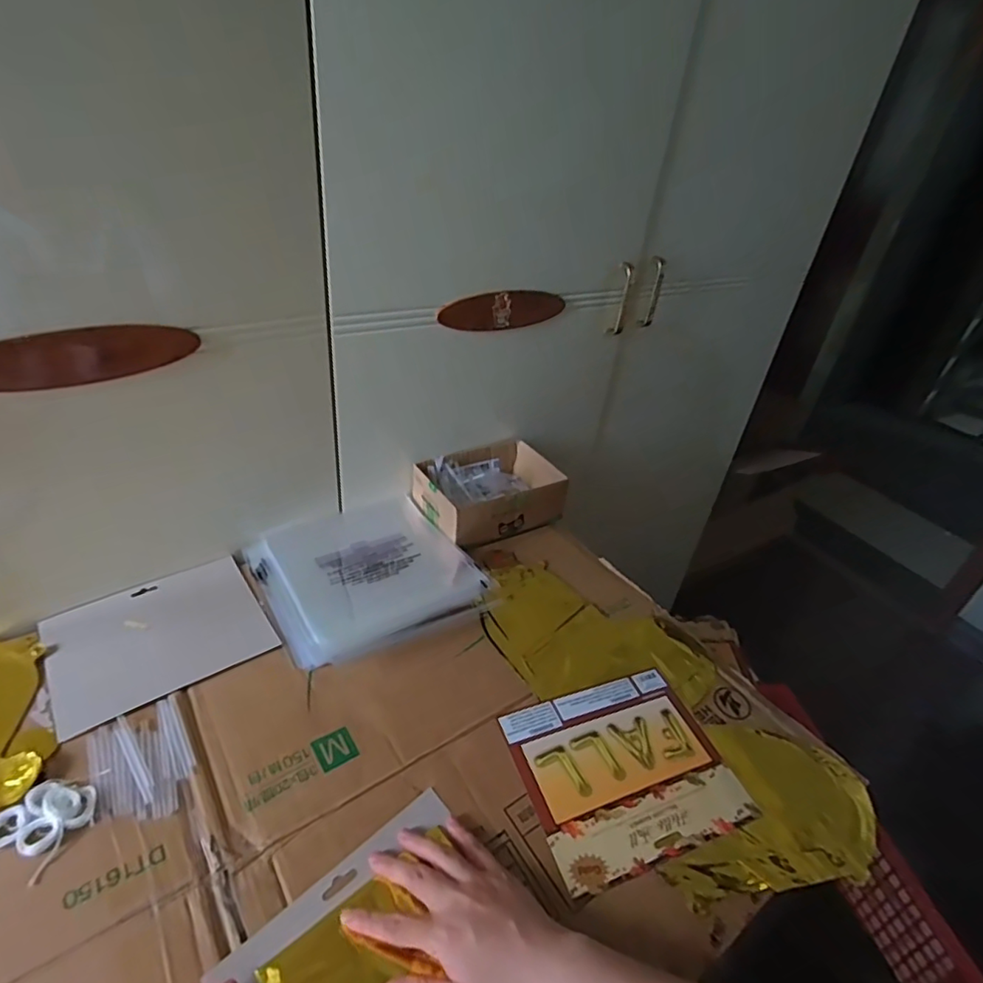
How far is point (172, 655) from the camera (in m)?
0.585
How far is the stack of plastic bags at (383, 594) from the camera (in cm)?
68.8
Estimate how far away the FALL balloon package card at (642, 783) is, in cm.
52.7
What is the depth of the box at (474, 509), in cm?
80.6
